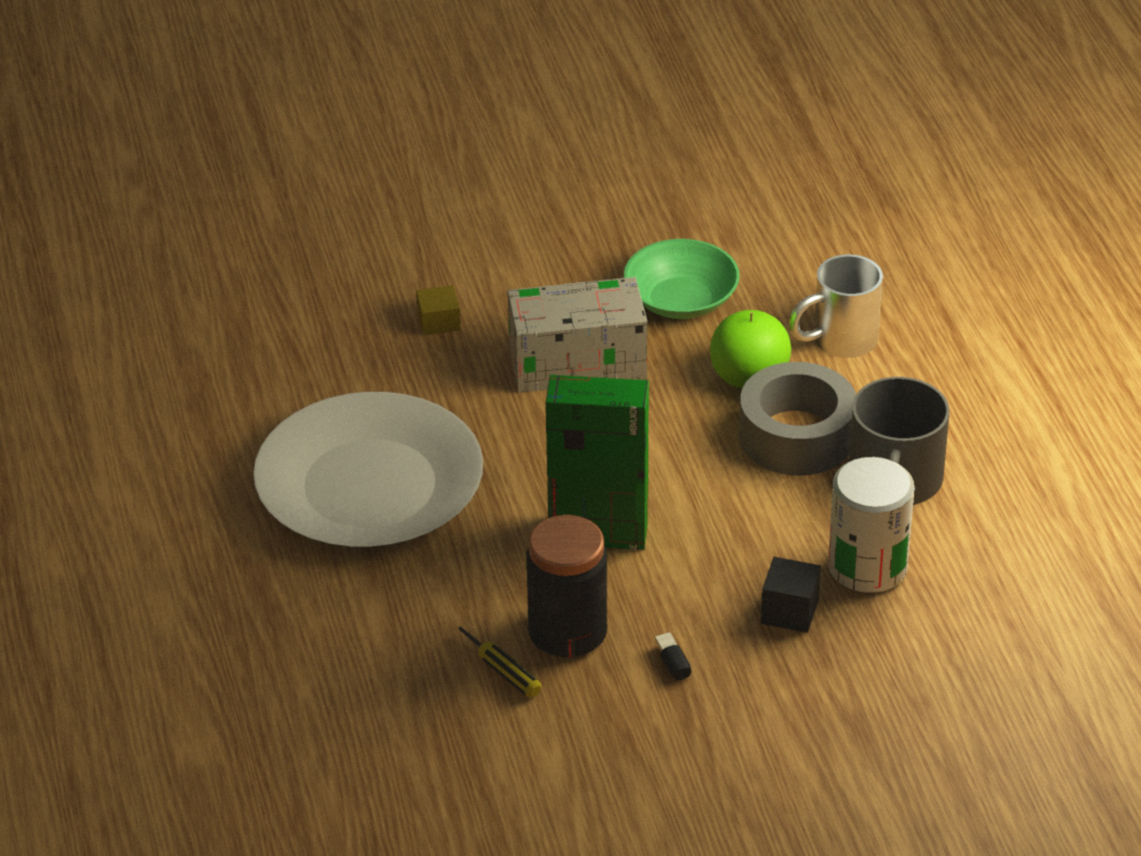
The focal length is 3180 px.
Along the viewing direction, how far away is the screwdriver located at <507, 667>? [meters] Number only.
2.9
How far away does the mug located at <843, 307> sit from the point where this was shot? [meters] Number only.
3.2
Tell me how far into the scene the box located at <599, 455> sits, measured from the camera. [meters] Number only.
2.9
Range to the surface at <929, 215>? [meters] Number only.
3.4
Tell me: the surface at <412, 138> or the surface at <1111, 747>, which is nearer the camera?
surface at <1111, 747>
